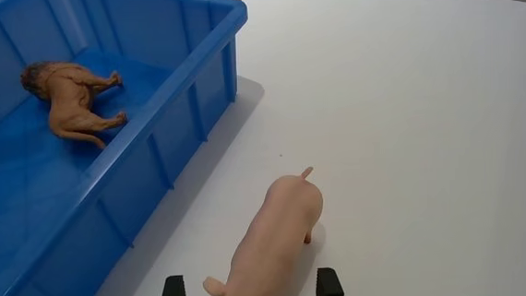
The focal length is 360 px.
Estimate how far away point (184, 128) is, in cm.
23.4
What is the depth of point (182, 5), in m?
0.262
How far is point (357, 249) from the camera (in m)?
0.215
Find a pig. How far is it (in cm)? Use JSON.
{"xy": [269, 242], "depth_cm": 16.8}
